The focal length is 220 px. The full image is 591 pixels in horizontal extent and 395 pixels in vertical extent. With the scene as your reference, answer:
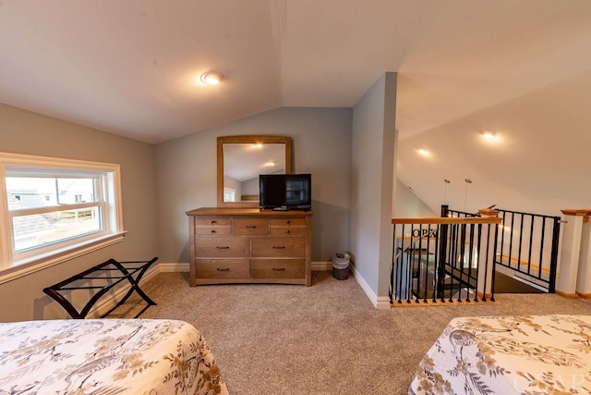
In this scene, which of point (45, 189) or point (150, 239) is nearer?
point (45, 189)

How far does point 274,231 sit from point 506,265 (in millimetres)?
4142

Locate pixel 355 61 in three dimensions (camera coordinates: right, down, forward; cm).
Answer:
(53, -119, 197)

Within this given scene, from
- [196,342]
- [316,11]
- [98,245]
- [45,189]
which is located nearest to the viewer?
[196,342]

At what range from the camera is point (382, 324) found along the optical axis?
2.04 m

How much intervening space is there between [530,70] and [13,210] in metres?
4.34

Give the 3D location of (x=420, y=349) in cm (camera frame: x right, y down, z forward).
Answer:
(97, 117, 173)

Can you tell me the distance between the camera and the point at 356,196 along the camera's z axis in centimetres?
298

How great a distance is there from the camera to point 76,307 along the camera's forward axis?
1998 millimetres

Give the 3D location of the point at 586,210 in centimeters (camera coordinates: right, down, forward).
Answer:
(325, 14, 251)

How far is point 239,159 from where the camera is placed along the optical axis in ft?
10.6

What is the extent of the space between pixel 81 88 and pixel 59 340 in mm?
1634

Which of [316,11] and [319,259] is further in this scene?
[319,259]

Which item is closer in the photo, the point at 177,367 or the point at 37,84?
the point at 177,367

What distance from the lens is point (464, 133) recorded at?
3.41m

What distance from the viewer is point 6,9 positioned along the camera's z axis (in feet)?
3.33

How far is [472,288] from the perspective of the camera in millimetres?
2965

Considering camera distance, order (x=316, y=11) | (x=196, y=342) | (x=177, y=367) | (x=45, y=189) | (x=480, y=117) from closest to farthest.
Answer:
(x=177, y=367), (x=196, y=342), (x=316, y=11), (x=45, y=189), (x=480, y=117)

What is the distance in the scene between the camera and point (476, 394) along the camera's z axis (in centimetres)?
93

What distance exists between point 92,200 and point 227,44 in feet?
7.02

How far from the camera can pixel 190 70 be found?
181 centimetres

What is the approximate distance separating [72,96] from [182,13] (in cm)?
112

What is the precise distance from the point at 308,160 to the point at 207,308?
7.25ft
